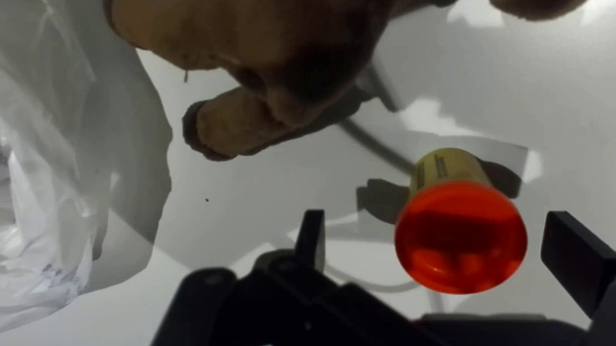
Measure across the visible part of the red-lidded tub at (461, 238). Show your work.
Actual size ≈ 5.1 cm
Edge pixels: (403, 267), (499, 190)
Size in the image = √((499 − 403)² + (267 − 190)²) = 123 px
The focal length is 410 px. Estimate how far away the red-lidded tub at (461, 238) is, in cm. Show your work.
Depth = focal length × actual size ÷ size in the image = 410 × 5.1 ÷ 123 = 17.0 cm
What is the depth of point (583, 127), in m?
0.192
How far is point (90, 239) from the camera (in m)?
0.207
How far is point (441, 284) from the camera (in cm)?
17.2
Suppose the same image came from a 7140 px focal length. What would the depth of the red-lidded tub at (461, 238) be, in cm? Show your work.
Depth = focal length × actual size ÷ size in the image = 7140 × 5.1 ÷ 123 = 296.0 cm
